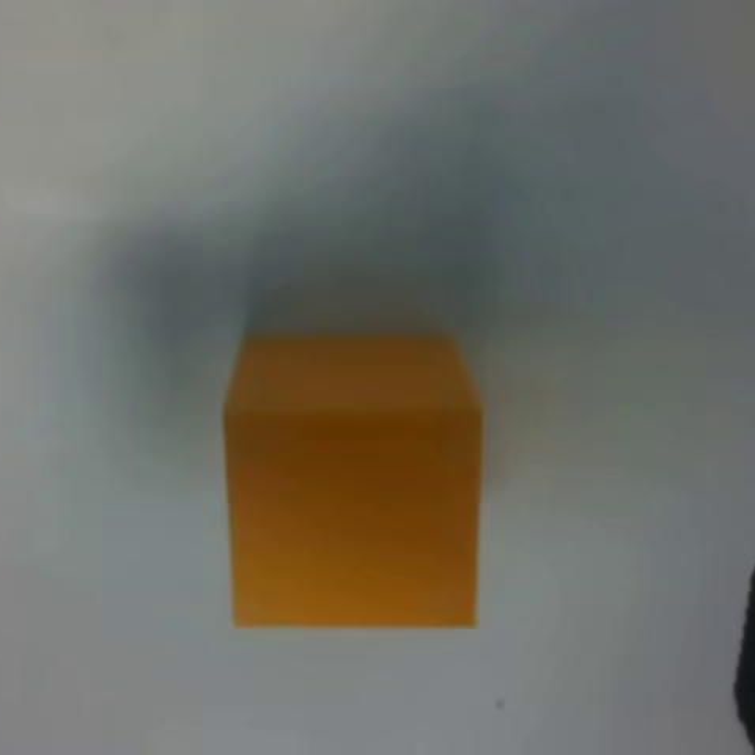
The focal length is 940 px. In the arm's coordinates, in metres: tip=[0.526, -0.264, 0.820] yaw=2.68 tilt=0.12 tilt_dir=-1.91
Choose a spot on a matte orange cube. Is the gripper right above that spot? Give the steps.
Matte orange cube: pixel (353, 480)
Where the gripper would land: (332, 525)
Gap right in the picture ≈ 0.004 m
Gap up in the picture ≈ 0.008 m
Picture right, in the arm's axes = (cos(yaw), sin(yaw)) = (cos(2.68), sin(2.68)) = (-0.895, 0.445)
Picture up, in the arm's axes = (-sin(yaw), cos(yaw)) = (-0.445, -0.895)
Move = gap right · picture right + gap up · picture up = 0.004 · (-0.895, 0.445) + 0.008 · (-0.445, -0.895) = (-0.007, -0.005) m
Goal = tip + move = (0.526, -0.264) + (-0.007, -0.005) = (0.519, -0.269) m
Distance to move = √((-0.007)² + (-0.005)²) = 0.009 m
Lined up (within 0.02 m)? 0.009 < 0.02, so yes
